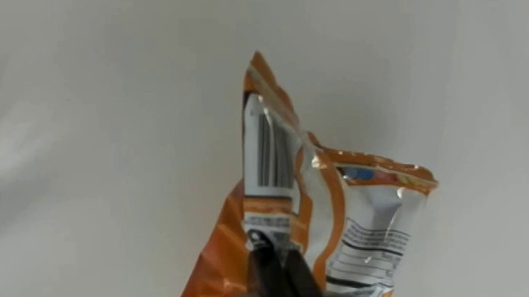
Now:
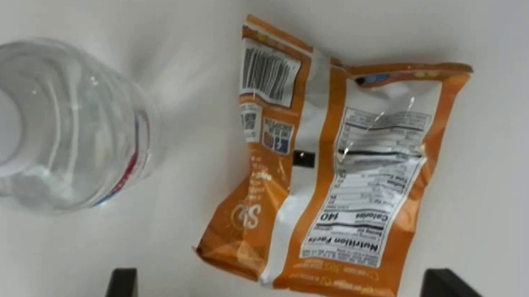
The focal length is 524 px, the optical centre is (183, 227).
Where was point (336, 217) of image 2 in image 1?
out of view
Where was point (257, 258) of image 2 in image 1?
out of view
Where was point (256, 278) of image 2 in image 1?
out of view
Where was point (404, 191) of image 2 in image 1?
hidden
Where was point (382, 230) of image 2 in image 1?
out of view
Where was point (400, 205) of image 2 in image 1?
out of view
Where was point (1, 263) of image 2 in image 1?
out of view
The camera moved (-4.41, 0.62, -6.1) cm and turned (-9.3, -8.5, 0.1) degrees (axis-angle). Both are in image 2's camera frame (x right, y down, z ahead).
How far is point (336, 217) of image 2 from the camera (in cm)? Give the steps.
Same point in image 1: out of view, so can't triangulate
Depth by eye ≈ 32.5 cm
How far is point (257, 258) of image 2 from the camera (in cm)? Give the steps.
Same point in image 1: out of view, so can't triangulate
Depth by eye ≈ 31.4 cm
